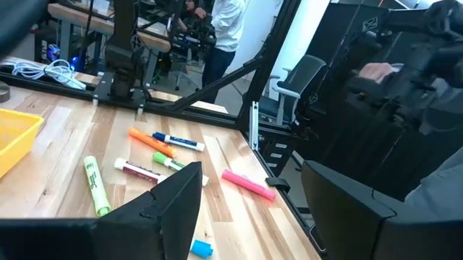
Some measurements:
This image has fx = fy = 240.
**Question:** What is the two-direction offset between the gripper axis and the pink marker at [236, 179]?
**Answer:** left by 0.1 in and down by 8.2 in

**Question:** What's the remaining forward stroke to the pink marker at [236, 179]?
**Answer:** 13.2 in

